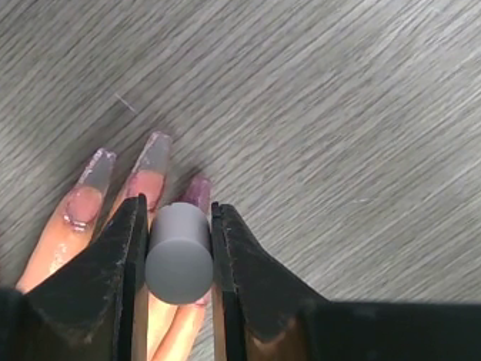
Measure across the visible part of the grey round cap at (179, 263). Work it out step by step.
Physical span ≈ 2.4 cm
Opposite edges: (179, 203), (179, 306)
Span in pixels = 306 - 203 = 103 px
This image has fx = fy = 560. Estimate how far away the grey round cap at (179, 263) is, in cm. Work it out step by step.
Depth = focal length * physical span / span in pixels = 560 * 2.4 / 103 = 13.0 cm
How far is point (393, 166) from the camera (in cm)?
18.4
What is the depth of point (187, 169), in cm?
18.2
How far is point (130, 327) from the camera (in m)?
0.08
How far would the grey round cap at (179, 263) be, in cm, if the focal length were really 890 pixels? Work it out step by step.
Depth = focal length * physical span / span in pixels = 890 * 2.4 / 103 = 20.7 cm
